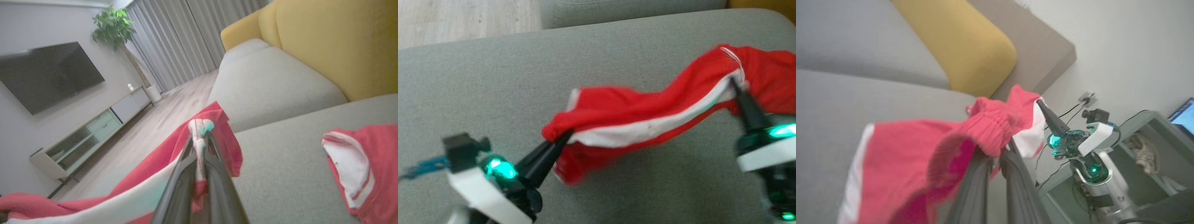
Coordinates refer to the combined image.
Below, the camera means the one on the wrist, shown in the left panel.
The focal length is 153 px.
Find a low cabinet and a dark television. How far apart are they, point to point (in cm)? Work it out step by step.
Low cabinet: at (87, 137), depth ≈ 192.1 cm
Dark television: at (46, 74), depth ≈ 184.6 cm
Gap across the image ≈ 93.7 cm
Depth gap = 192.1 - 184.6 = 7.5 cm
Distance = sqrt(gap across the image^2 + depth gap^2) = sqrt(93.7^2 + 7.5^2) = 94.0 cm
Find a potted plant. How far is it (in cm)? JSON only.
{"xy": [113, 24], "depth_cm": 265.0}
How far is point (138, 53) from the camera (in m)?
3.64
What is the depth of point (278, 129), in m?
0.39
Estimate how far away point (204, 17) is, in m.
3.05
